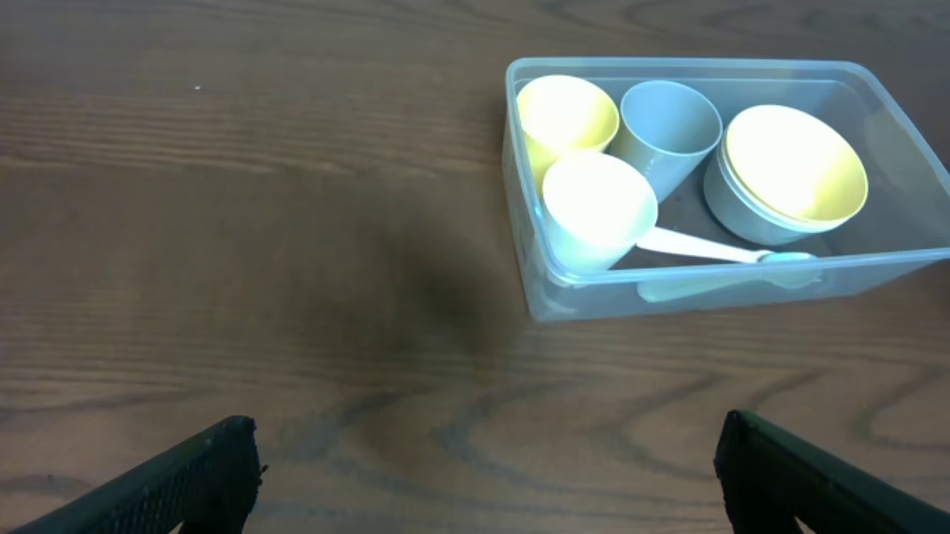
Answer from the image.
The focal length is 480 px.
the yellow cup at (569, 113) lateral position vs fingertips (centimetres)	right 7.0
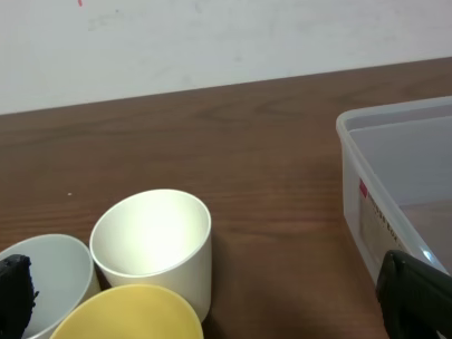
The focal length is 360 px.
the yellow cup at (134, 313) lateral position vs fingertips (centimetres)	left 3.3
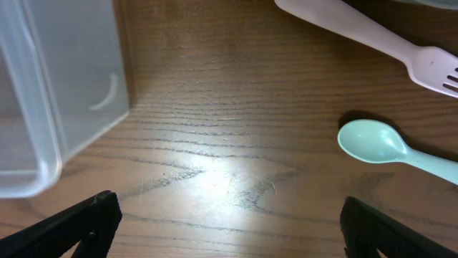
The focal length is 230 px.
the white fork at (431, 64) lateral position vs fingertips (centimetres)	right 14.1
